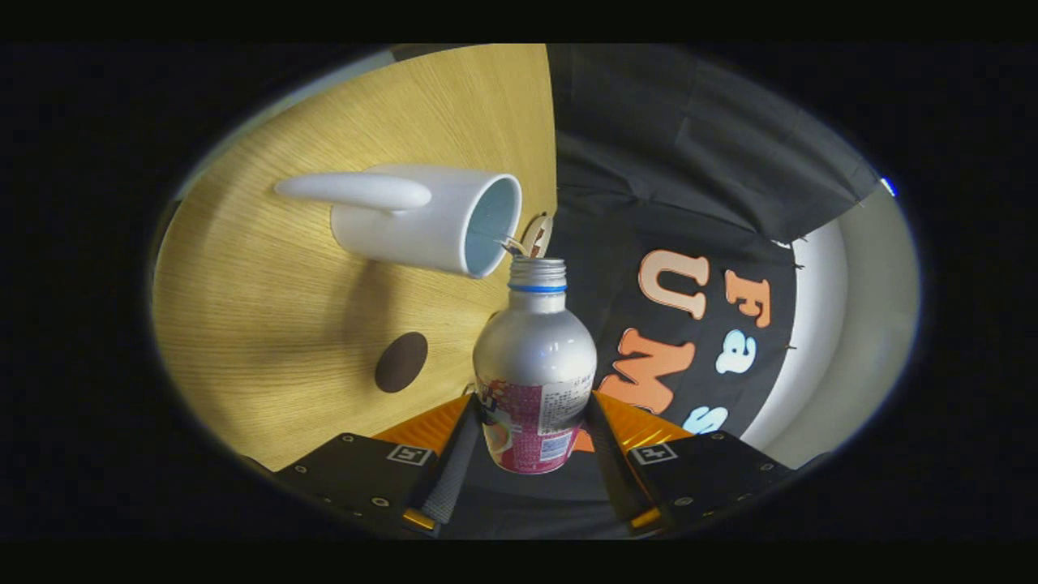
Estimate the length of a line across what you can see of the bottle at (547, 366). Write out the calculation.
Actual span ≈ 5.7 cm
Endpoints: (473, 361), (594, 370)
Apparent span = √((594 - 473)² + (370 - 361)²) = 121 px
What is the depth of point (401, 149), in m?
0.12
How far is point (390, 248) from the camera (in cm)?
10.3
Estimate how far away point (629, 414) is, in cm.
10.8
